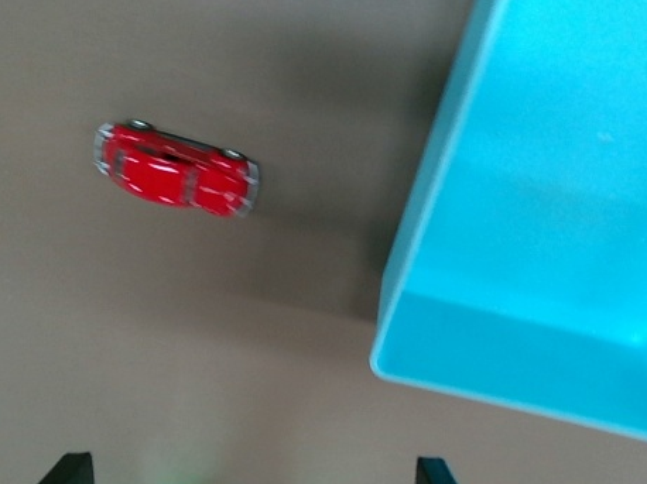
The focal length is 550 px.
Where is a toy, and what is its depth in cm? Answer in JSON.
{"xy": [177, 170], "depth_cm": 37.0}
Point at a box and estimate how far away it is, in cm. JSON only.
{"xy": [575, 199], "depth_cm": 38.7}
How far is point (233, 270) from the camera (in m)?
0.448
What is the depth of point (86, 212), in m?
0.434
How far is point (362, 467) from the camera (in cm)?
54.9
